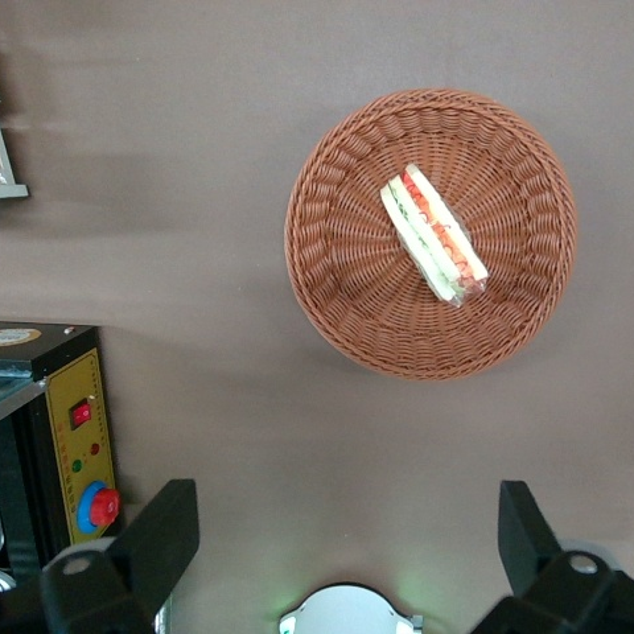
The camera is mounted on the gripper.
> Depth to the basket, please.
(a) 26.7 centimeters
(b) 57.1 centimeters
b
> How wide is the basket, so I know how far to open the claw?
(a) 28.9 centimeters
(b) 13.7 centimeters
a
